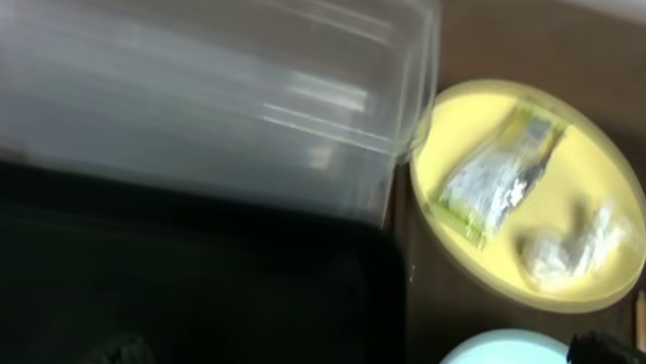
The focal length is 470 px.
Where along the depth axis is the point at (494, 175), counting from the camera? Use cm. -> Approx. 31.1 centimetres.
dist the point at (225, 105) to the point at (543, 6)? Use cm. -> Approx. 39.3 centimetres.
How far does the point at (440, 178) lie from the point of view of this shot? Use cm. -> Approx. 32.9 centimetres.
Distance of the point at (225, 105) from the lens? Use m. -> Approx. 0.332 metres.
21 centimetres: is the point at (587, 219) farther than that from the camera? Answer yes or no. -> Yes.
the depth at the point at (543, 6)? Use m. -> Approx. 0.511 metres.
